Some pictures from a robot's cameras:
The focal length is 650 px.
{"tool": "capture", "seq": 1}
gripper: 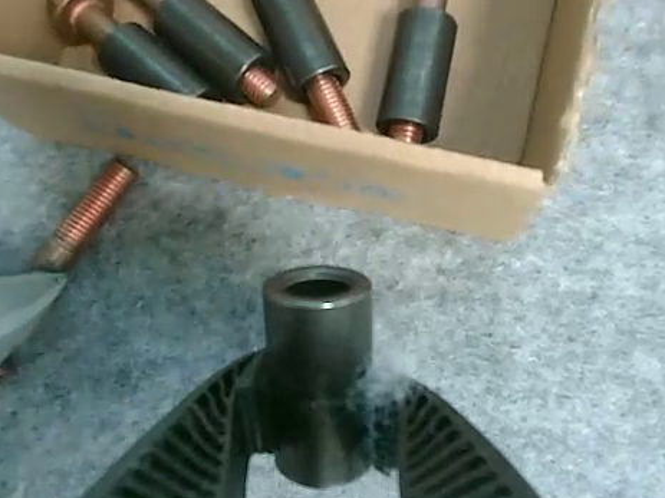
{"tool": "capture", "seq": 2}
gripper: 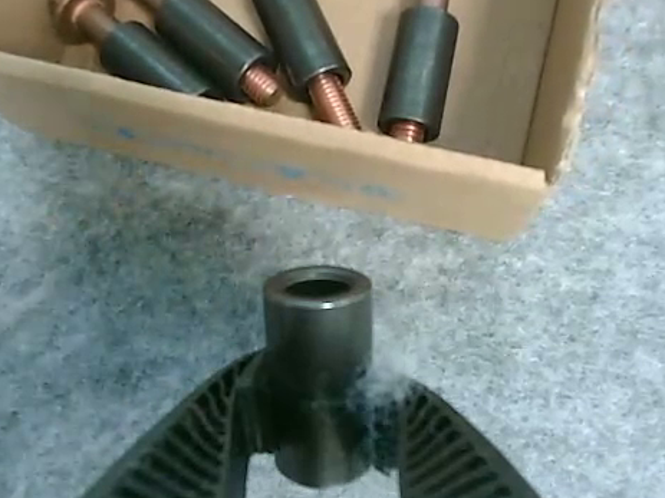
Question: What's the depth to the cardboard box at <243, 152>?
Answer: Around 16.0cm.

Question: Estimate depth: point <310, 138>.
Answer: Around 13.9cm.

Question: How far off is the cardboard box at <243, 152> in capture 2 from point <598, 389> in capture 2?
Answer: Around 11.1cm.

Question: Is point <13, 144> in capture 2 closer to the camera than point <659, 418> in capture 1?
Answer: No.

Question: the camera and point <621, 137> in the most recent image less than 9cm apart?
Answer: No.

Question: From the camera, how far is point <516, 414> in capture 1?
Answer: Around 17.1cm.

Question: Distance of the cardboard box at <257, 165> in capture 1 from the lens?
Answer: Around 16.6cm.

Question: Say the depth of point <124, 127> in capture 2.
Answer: Around 16.7cm.

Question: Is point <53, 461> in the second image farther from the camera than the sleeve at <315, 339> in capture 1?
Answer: Yes.

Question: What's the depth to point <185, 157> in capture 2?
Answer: Around 17.8cm.

